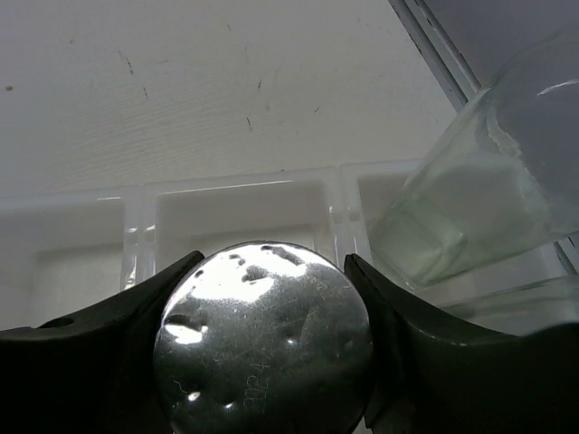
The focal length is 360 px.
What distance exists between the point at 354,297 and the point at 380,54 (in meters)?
0.323

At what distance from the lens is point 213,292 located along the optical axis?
93 millimetres

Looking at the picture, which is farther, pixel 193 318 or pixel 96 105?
pixel 96 105

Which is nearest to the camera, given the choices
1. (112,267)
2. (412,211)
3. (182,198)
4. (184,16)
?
(182,198)

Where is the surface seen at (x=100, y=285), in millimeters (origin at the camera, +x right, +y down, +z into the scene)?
(-144, 48, 269)

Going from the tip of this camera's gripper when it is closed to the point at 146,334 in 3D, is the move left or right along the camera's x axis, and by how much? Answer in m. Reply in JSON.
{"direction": "left", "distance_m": 0.030}

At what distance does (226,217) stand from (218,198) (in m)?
0.030

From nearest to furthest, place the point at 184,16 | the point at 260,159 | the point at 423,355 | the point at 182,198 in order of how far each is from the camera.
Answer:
1. the point at 423,355
2. the point at 182,198
3. the point at 260,159
4. the point at 184,16

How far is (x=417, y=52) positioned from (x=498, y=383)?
37.4 centimetres

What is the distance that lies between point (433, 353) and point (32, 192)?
13.28 inches

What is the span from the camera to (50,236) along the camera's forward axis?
0.243 metres

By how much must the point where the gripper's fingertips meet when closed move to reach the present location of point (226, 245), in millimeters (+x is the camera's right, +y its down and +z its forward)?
(-43, 1, 130)

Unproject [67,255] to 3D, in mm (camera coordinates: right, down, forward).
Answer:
(-173, 26, 274)

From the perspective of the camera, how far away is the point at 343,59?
0.346 metres

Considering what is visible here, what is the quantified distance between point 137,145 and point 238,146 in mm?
88

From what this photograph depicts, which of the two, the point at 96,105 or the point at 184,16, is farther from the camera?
the point at 184,16

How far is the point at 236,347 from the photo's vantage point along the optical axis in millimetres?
87

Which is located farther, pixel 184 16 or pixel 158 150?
pixel 184 16

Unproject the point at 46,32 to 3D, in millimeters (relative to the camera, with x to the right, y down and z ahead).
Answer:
(-242, -189, 348)

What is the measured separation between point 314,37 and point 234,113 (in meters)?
0.119

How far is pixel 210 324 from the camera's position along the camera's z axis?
0.292ft

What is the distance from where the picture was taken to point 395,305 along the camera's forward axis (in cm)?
9.0

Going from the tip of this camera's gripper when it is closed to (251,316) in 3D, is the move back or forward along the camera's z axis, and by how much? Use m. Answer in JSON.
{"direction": "back", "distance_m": 0.059}

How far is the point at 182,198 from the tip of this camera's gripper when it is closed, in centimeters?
9.1

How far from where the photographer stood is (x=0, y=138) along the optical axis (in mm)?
308

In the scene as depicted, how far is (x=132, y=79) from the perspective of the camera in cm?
33.2

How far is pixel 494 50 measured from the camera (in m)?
0.357
